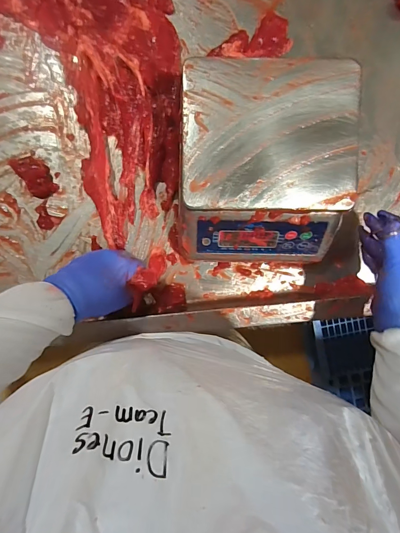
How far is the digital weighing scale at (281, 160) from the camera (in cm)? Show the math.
Endpoints: (269, 58), (269, 261)
Actual span ≈ 28.8 cm
Apparent span = 261 - 58 = 203 px
Focal length ≈ 320 px
Distance from the camera = focal length * actual span / apparent span = 320 * 28.8 / 203 = 45.4 cm
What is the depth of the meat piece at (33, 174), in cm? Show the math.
Endpoints: (19, 158), (49, 197)
Actual span ≈ 7.8 cm
Apparent span = sqrt((49 - 19)^2 + (197 - 158)^2) = 49 px
Distance from the camera = focal length * actual span / apparent span = 320 * 7.8 / 49 = 50.9 cm
